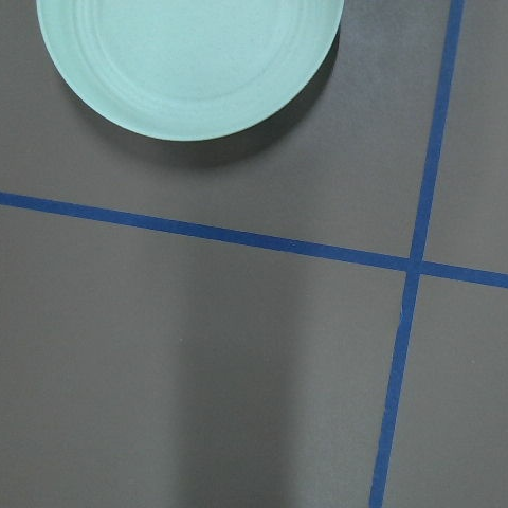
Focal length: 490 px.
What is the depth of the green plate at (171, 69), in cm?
36.6
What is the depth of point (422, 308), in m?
0.375
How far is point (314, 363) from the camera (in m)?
0.380
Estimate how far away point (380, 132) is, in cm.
37.8
